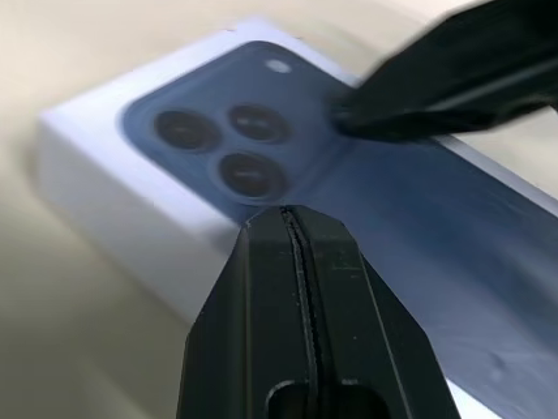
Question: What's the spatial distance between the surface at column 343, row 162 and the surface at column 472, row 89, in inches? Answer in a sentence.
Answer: The 3D distance between the surface at column 343, row 162 and the surface at column 472, row 89 comes to 1.5 in.

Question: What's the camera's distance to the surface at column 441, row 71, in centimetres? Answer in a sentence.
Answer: The estimated depth of the surface at column 441, row 71 from the camera is 13.5 cm.

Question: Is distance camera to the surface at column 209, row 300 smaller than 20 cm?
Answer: Yes.

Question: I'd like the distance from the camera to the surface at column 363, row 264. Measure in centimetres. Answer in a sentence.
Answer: The surface at column 363, row 264 has a depth from the camera of 7.4 cm.

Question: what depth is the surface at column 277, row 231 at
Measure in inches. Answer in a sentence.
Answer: The surface at column 277, row 231 sits 3.1 in from the camera.

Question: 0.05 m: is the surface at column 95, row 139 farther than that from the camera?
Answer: Yes.

